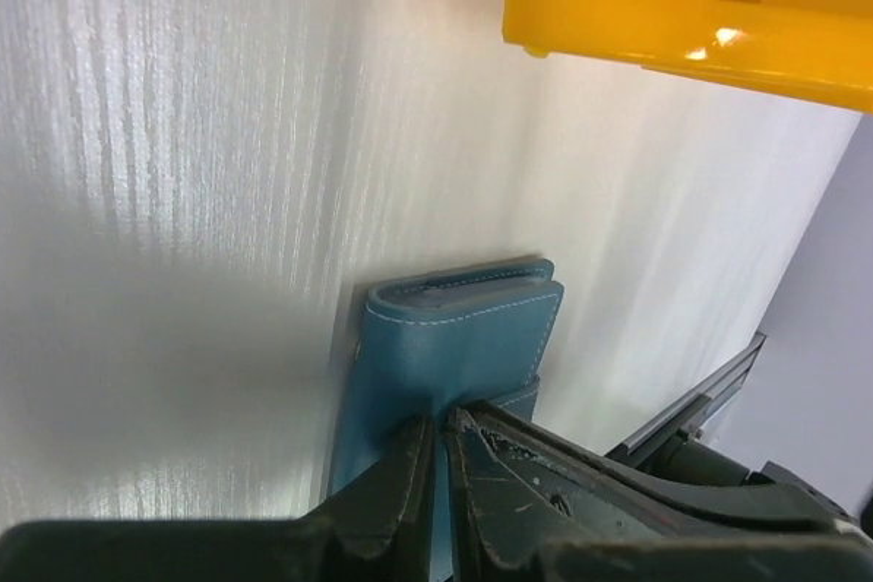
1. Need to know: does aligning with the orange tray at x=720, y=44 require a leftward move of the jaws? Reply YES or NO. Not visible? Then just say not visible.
NO
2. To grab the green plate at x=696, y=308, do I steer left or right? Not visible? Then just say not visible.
not visible
